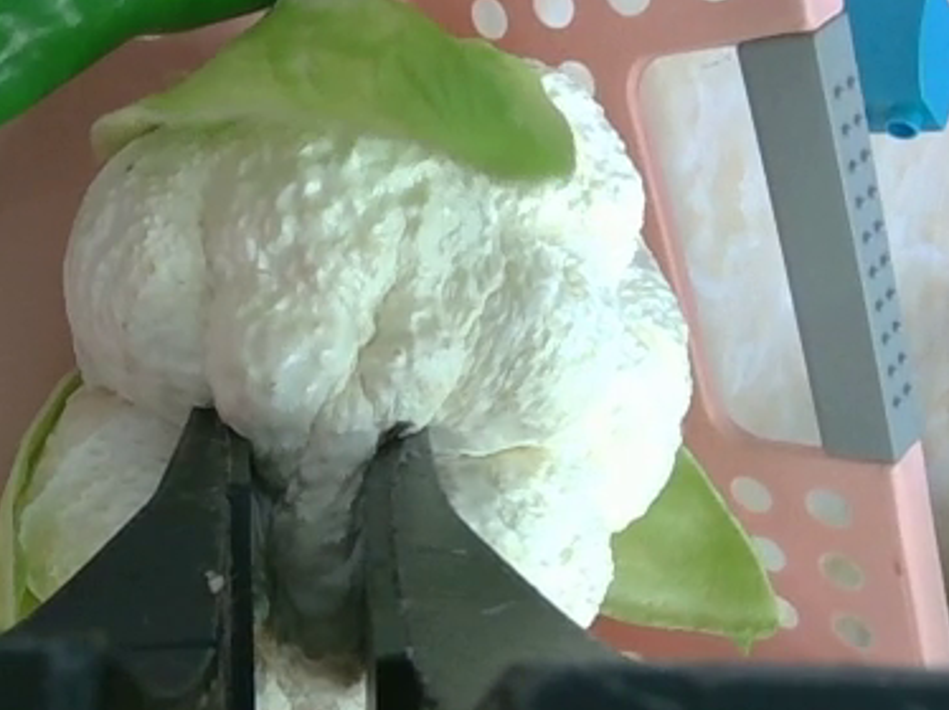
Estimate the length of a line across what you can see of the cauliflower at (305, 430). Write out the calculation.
Physical size ≈ 8.6 cm
Endpoints: (17, 509), (683, 329)
Size in the image = √((683 − 17)² + (509 − 329)²) = 690 px
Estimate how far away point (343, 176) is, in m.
0.12
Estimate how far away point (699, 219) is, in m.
0.29
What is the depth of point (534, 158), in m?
0.13
